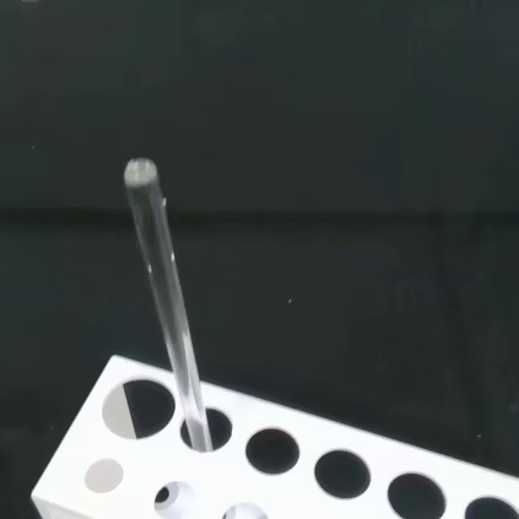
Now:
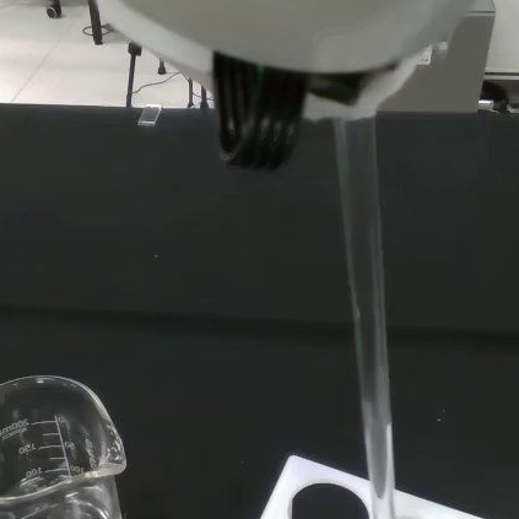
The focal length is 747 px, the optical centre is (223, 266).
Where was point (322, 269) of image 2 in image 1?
[197, 155]
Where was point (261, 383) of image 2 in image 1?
[128, 274]
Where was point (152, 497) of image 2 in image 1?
[17, 389]
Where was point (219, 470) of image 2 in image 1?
[81, 360]
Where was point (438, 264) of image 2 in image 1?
[311, 144]
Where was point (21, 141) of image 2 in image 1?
out of view
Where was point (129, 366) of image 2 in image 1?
[1, 263]
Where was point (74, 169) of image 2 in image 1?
out of view
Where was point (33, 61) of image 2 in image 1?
out of view
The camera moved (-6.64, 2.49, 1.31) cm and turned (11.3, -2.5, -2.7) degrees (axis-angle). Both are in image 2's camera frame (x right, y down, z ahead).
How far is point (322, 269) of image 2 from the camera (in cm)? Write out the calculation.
Match in image 1: (197, 155)
Lens distortion: small
Corrected for the turn = (197, 155) rotated by (-11.3, 2.5, 2.7) degrees = (232, 303)
Disparity in x = 232 - 322 = -90 px
Pixels from centre = 232 - 223 = 9 px
Depth = (focal length * move right - pixels from centre * move ahead) / disparity = (747 * (-6.64) - 9 * 1.31) / (-90) = (-4960.08 - 11.79) / (-90) = -4971.87 / (-90) = 55.2 cm
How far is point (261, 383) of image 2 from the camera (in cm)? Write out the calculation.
Match in image 1: (128, 274)
Lens distortion: small
Corrected for the turn = (128, 274) rotated by (-11.3, 2.5, 2.7) degrees = (156, 419)
Disparity in x = 156 - 261 = -105 px
Pixels from centre = 156 - 223 = -67 px
Depth = (focal length * move right - pixels from centre * move ahead) / disparity = (747 * (-6.64) - (-67) * 1.31) / (-105) = (-4960.08 - (-87.77)) / (-105) = -4872.31 / (-105) = 46.4 cm
